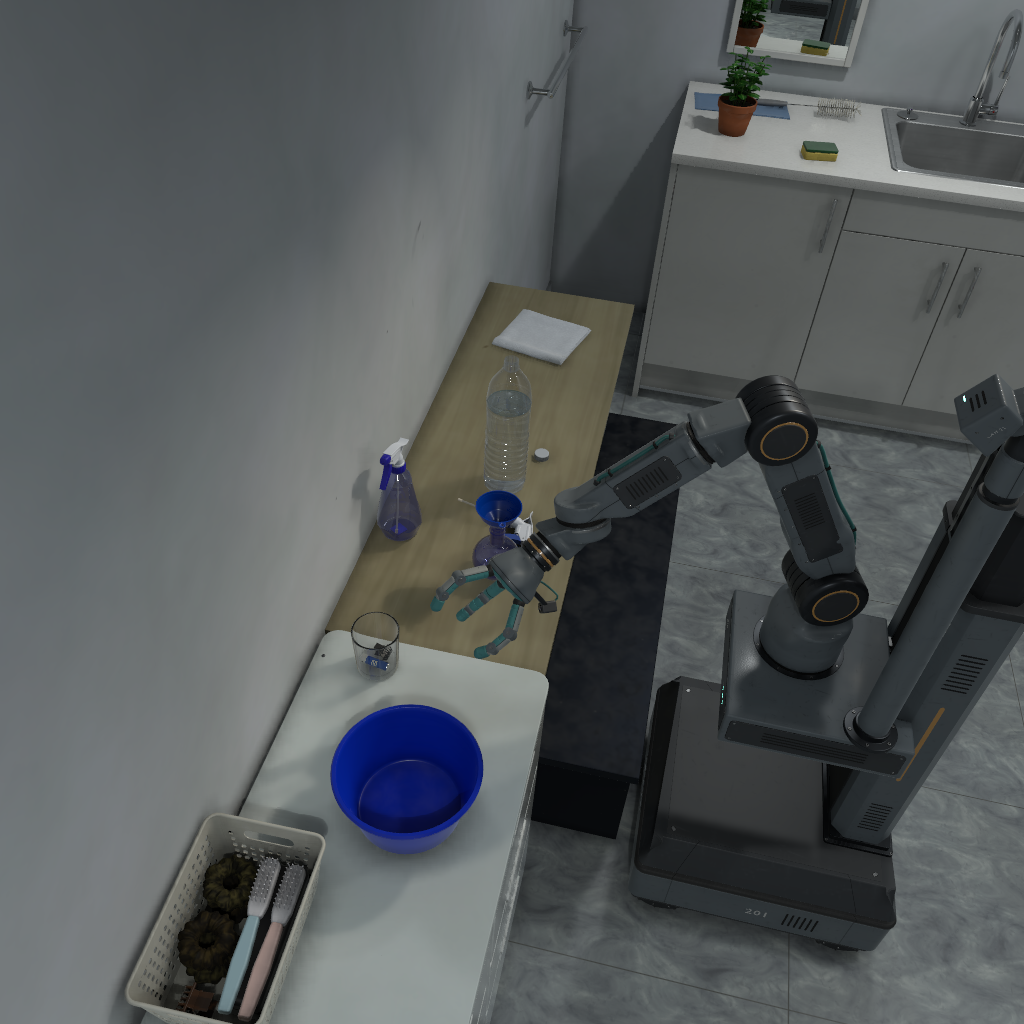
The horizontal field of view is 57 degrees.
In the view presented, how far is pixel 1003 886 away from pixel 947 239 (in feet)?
5.861

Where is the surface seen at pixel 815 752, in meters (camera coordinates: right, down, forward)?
(0.523, 0.414, 1.634)

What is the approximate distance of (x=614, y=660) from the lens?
213.4 centimetres

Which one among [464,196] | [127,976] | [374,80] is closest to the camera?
[127,976]

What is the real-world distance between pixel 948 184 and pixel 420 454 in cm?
177.8

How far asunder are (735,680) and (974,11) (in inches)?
95.58

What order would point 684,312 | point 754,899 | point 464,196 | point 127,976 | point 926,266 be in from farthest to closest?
point 684,312 → point 926,266 → point 464,196 → point 754,899 → point 127,976

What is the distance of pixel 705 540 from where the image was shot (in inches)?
114.44

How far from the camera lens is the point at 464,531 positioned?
1.891m

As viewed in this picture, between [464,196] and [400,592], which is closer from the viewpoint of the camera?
[400,592]

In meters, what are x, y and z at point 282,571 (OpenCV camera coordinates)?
(-0.346, 0.090, 1.430)

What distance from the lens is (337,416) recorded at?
1.548 meters

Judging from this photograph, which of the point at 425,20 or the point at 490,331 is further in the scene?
the point at 490,331

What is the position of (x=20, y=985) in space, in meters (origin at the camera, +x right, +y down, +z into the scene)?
(-0.480, 0.462, 0.927)

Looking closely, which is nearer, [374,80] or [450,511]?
[374,80]

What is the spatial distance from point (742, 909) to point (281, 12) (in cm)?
180.8

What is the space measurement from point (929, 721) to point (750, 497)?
1.493m

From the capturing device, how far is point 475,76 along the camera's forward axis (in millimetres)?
2026

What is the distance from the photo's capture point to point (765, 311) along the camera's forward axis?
3.085 meters

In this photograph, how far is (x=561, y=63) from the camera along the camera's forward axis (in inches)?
122.75

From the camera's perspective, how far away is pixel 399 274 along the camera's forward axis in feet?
5.723

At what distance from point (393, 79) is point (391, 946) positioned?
4.258 ft

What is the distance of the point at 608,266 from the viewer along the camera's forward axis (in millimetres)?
3739
